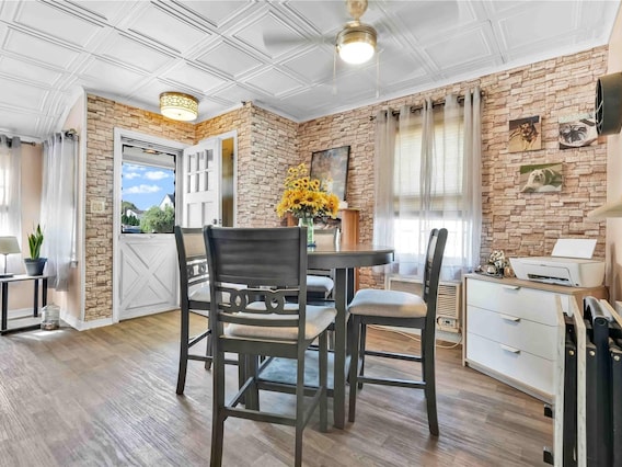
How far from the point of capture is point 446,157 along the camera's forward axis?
3027mm

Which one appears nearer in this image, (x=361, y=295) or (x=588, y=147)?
(x=361, y=295)

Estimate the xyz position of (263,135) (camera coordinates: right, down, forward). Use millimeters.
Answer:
(-599, -1240, 3900)

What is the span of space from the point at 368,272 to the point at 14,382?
124 inches

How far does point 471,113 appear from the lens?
113 inches

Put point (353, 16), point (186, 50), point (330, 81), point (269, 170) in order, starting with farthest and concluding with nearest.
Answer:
point (269, 170), point (330, 81), point (186, 50), point (353, 16)

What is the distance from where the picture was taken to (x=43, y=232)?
409 centimetres

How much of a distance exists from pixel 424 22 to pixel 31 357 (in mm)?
4128

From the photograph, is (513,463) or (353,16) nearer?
(513,463)

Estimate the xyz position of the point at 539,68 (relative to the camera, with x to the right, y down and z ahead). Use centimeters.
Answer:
(197, -142, 262)

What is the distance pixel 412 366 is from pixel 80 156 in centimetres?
400

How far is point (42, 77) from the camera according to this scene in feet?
10.00

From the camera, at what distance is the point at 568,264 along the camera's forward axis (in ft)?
6.37

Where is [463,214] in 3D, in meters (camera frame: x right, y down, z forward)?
(1.44, -0.18, 2.87)

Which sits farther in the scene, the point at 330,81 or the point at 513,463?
the point at 330,81

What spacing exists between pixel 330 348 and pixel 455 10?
2704 millimetres

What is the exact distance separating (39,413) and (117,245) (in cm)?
221

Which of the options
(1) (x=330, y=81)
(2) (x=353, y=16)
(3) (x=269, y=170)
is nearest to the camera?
(2) (x=353, y=16)

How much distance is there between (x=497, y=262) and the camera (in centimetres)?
238

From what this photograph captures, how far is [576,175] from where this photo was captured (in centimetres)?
243

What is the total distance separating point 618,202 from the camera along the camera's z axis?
917 millimetres

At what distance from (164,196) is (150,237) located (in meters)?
0.75

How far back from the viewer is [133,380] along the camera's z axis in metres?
2.20
